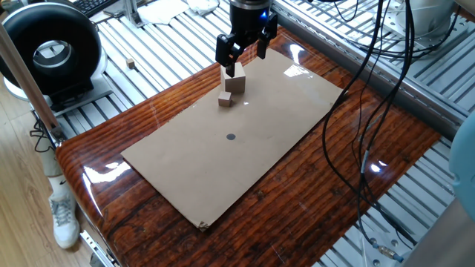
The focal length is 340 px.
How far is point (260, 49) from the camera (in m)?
0.748
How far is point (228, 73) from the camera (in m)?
0.710
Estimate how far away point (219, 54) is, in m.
0.675
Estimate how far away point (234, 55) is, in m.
0.678
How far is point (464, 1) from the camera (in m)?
0.358
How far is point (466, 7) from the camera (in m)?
0.364
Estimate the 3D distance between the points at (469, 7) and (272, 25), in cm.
39.7
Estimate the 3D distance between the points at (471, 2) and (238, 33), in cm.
38.3
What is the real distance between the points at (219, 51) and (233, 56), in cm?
3.0
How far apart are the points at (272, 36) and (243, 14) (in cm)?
13.3
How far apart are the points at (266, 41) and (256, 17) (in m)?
0.109
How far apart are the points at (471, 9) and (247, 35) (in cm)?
38.0
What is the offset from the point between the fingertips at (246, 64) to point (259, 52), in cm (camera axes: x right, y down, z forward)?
3.0, -3.0, 1.1
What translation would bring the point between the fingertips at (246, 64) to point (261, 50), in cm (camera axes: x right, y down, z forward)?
3.4, -3.1, 0.3
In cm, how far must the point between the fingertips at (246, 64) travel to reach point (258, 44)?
5.1
